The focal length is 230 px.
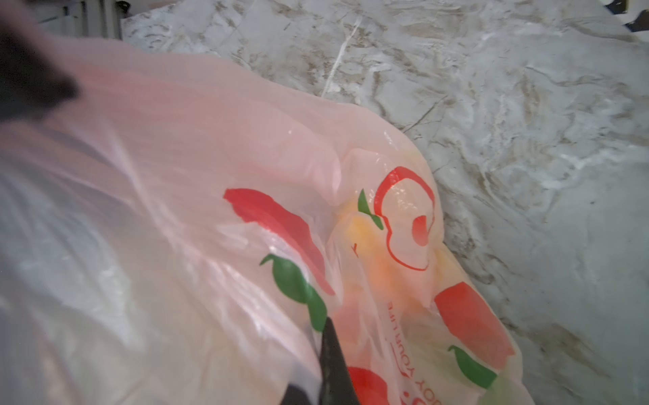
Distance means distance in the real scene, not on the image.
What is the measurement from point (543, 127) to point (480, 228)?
158 millimetres

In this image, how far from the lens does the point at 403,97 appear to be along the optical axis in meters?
0.304

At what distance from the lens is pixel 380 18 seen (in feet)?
1.138

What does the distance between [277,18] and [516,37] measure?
1.165 ft

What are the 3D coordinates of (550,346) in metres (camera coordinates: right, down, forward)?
(0.220, 0.130, 0.215)

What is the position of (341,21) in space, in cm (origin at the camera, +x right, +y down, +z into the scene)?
(3.3, -25.7, 34.9)

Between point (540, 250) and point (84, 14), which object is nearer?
point (540, 250)

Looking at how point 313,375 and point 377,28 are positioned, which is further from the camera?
point 377,28

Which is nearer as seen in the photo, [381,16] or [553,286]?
[553,286]

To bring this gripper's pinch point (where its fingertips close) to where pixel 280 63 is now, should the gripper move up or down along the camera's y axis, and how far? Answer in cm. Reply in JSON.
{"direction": "up", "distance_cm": 23.7}

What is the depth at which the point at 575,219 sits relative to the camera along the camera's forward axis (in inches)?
9.76

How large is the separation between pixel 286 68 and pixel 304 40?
56 millimetres

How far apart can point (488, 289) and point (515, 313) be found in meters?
0.030

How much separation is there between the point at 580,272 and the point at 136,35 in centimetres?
65.5

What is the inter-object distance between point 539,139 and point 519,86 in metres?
0.076

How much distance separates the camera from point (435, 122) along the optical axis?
0.291 metres

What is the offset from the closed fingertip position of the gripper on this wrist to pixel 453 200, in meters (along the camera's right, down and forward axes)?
(0.155, -0.050, 0.166)

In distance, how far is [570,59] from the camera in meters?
0.311

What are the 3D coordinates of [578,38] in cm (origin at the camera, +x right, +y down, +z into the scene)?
(36.6, -21.4, 32.0)

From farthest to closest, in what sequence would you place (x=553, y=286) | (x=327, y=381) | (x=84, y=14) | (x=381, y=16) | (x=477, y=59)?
(x=84, y=14)
(x=381, y=16)
(x=477, y=59)
(x=553, y=286)
(x=327, y=381)

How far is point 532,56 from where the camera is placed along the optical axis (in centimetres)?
31.4

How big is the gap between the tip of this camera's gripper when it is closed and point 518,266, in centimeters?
25.3

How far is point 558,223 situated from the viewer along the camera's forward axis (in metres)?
0.248

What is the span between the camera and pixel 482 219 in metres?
0.253

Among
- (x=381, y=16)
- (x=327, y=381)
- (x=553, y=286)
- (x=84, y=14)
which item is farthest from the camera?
(x=84, y=14)

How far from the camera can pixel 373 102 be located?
11.93 inches

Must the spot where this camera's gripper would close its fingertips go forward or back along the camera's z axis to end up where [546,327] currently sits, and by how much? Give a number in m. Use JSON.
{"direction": "forward", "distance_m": 0.125}
